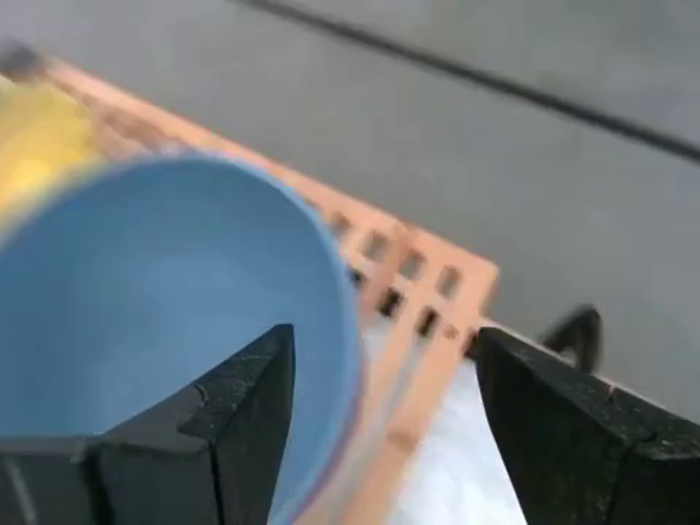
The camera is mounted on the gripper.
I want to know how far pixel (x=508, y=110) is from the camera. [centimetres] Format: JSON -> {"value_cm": 169.4}
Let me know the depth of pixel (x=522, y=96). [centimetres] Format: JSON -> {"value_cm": 172.5}
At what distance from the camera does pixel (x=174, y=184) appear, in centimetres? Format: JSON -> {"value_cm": 19.6}
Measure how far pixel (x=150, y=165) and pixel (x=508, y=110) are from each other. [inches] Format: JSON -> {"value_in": 67.3}
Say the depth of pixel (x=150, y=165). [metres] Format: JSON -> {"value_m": 0.192}
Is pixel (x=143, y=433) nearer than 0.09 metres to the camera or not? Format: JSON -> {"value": true}
